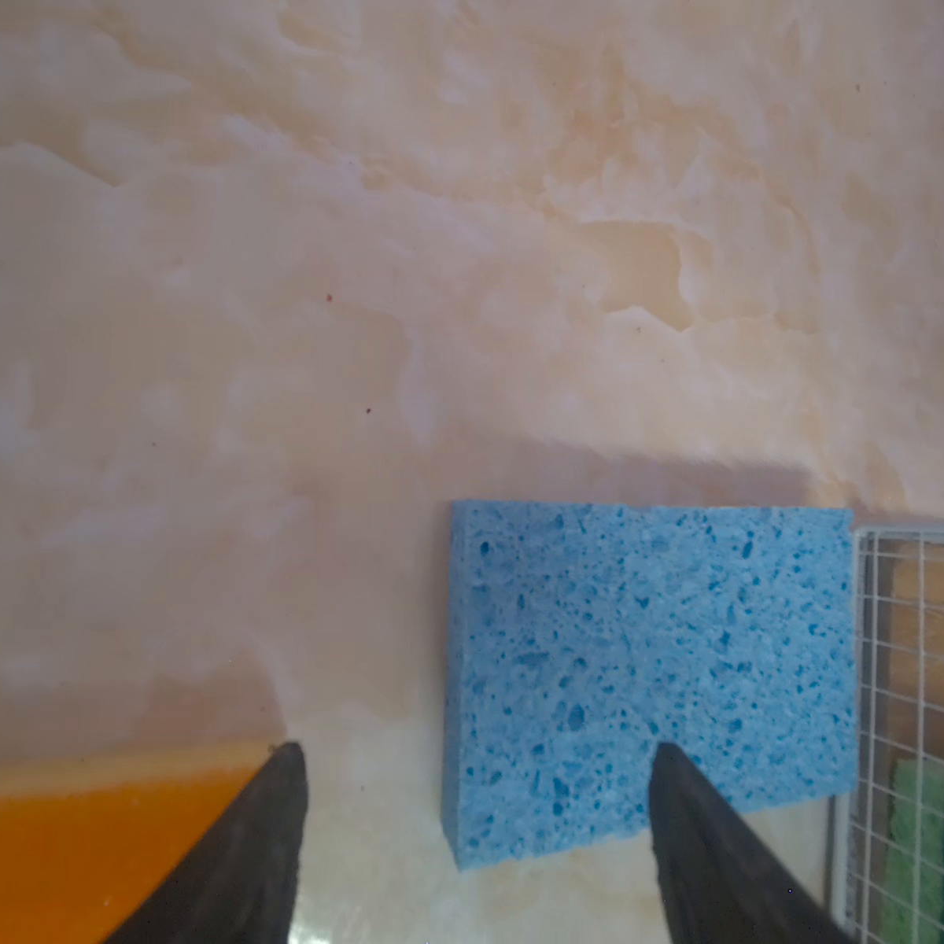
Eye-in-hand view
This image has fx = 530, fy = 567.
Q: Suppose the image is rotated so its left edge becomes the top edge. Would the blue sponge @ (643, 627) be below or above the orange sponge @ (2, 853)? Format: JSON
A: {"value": "below"}
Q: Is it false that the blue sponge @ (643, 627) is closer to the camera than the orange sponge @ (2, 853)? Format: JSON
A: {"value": "yes"}
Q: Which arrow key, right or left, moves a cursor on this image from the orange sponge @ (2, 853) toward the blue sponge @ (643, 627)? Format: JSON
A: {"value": "right"}
